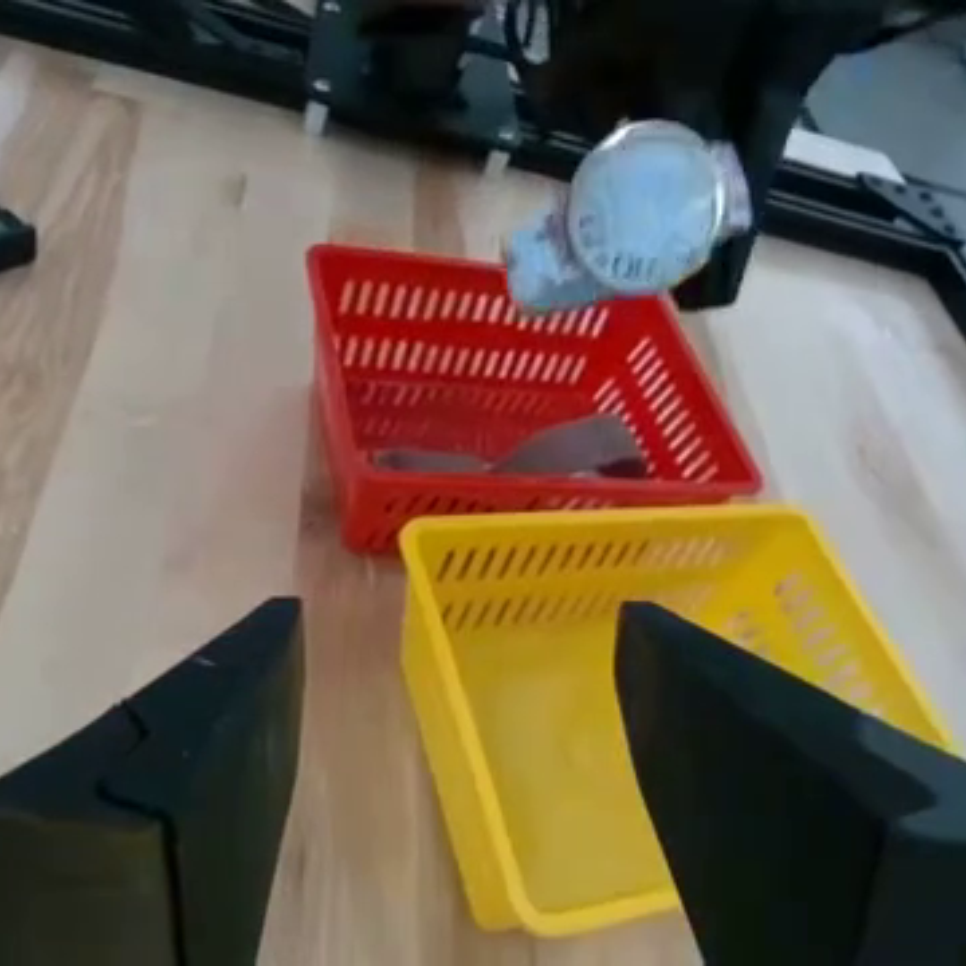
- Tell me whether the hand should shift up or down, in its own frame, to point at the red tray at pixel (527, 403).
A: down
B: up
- A
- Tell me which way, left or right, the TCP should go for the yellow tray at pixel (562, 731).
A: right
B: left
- A
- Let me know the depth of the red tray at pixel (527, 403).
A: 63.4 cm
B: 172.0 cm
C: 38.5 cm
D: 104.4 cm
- C
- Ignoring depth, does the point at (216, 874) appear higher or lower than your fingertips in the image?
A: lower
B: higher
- A
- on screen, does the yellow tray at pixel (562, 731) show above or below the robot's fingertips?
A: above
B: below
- B
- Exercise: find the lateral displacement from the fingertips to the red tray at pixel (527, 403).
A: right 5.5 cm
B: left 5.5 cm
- A
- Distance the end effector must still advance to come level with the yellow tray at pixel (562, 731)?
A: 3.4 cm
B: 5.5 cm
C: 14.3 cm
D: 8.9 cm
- C
